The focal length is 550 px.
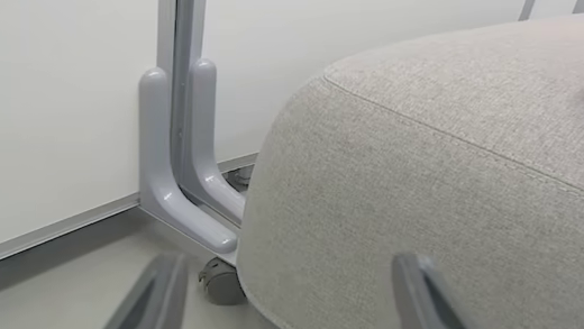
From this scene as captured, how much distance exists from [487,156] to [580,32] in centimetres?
32.9

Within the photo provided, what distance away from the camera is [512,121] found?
0.362m

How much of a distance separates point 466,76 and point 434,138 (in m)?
0.075

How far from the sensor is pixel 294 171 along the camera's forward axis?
440 millimetres

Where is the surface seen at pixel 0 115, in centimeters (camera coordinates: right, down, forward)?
(-28.2, -4.7, 54.2)

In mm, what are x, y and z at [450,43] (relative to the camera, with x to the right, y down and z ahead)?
(142, -107, 498)

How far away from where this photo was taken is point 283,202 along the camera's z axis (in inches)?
17.84

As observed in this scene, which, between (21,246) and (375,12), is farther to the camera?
(375,12)

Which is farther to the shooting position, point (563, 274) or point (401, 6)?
point (401, 6)

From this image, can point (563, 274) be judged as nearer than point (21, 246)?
Yes

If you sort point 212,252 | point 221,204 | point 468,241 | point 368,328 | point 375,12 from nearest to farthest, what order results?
point 468,241, point 368,328, point 212,252, point 221,204, point 375,12

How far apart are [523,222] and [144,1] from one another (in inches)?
18.61

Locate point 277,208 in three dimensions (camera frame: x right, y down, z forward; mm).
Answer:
(-11, 37, 461)

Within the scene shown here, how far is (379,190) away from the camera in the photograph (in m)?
0.383

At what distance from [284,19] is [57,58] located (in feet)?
1.120

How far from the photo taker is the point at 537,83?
40.6 cm

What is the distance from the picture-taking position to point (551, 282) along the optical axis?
1.019 feet

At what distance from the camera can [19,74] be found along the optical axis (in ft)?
1.775

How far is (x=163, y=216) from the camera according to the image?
713 millimetres

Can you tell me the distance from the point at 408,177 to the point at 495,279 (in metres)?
0.088

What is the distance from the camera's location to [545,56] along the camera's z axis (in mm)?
470

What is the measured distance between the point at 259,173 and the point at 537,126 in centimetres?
22.9

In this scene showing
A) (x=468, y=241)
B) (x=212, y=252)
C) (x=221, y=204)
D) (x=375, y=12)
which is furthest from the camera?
(x=375, y=12)
